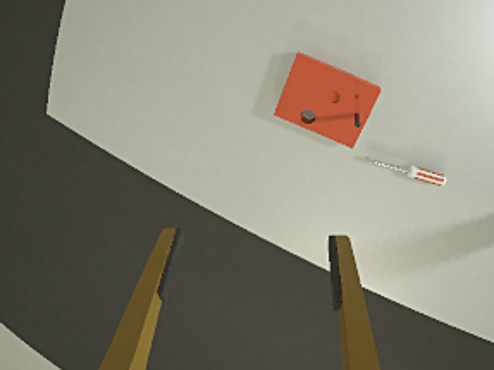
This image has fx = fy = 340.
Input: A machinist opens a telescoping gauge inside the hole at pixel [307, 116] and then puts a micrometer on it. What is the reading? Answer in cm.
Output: 1.7
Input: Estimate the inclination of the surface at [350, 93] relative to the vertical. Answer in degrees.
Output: 89
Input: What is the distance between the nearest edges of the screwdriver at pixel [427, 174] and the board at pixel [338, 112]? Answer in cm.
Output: 2.2
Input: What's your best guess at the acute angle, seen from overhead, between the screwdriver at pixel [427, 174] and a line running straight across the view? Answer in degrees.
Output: 9
